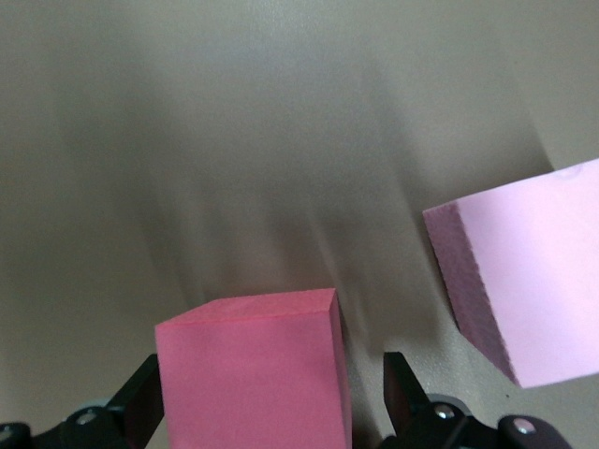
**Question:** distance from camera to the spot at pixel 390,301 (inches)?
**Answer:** 6.5

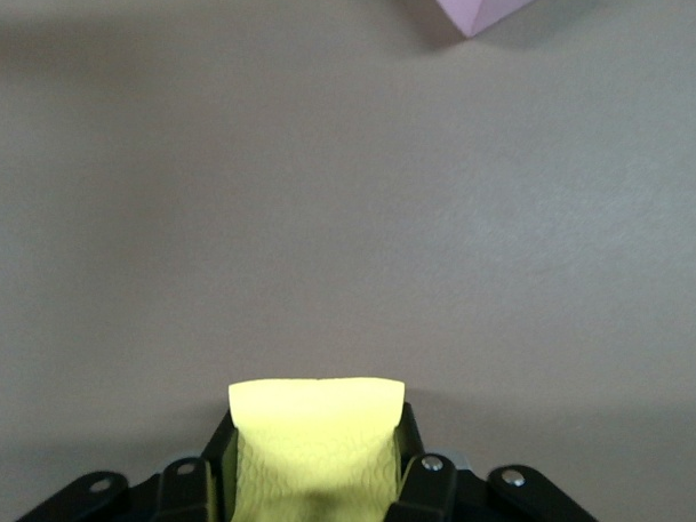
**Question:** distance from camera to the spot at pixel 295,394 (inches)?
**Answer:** 5.3

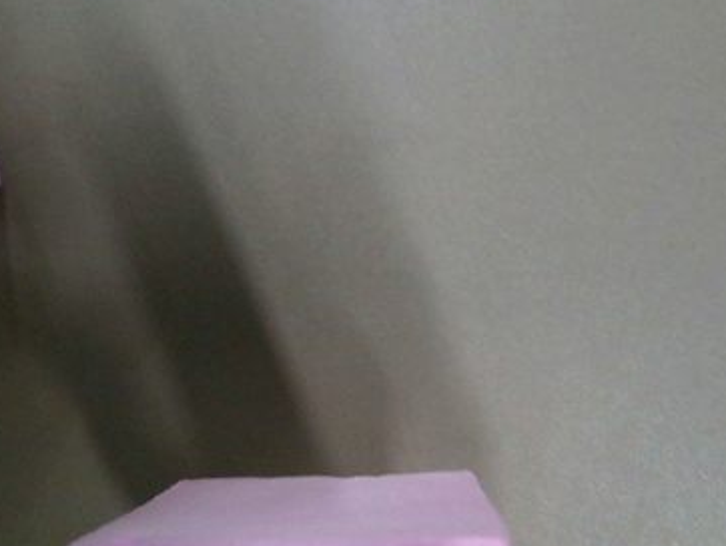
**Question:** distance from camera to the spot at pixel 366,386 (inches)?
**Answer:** 8.4

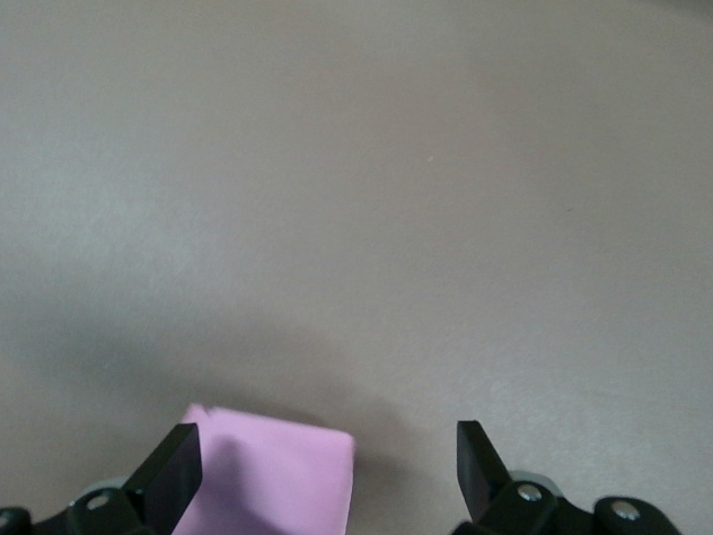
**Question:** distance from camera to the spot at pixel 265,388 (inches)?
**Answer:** 8.5

